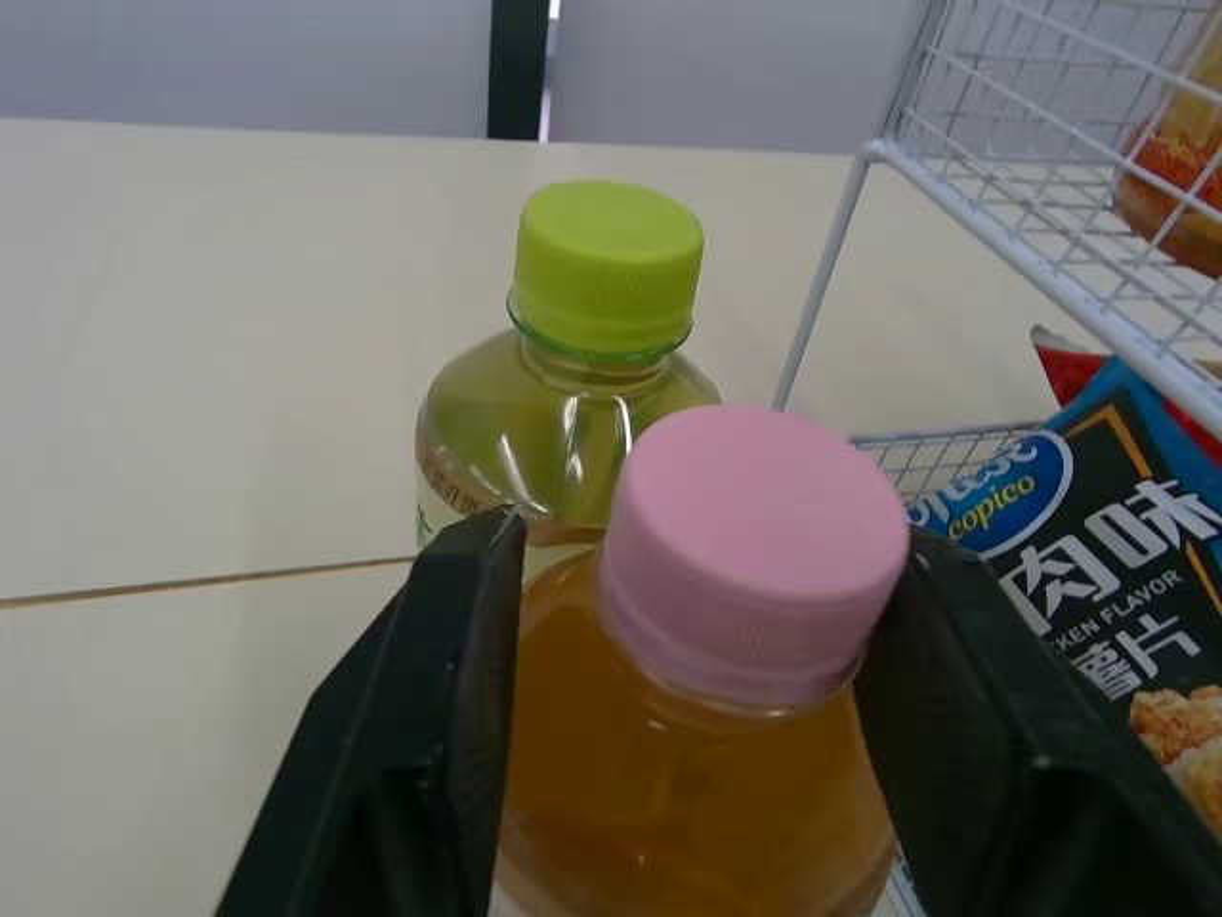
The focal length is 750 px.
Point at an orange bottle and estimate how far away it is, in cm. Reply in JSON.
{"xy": [694, 778], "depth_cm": 8.3}
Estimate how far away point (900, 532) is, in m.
0.07
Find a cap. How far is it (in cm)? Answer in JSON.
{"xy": [757, 543], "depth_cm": 7.2}
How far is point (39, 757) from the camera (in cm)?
20.0
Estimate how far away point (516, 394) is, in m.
0.13
